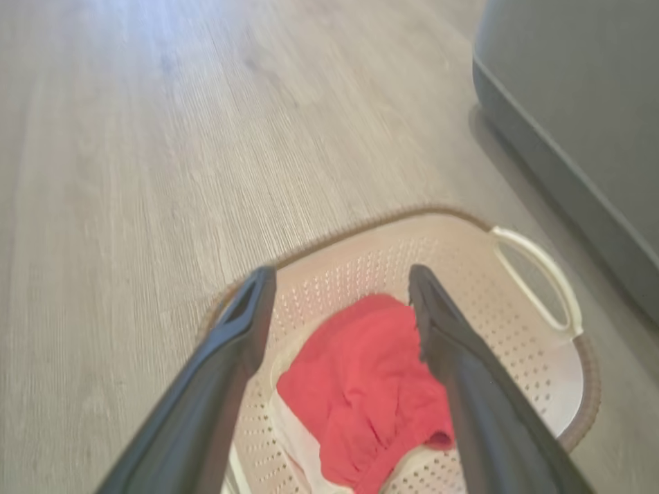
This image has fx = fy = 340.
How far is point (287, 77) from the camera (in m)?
0.665
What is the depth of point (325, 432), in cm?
34.2
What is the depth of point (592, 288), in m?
0.460
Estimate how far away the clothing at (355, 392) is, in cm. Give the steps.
True size ≈ 15.6 cm
Edge pixels: (319, 327), (396, 464)
Size in pixels = √((396 − 319)² + (464 − 327)²) = 157 px
Distance from the camera = focal length × true size / size in pixels = 340 × 15.6 / 157 = 33.8 cm
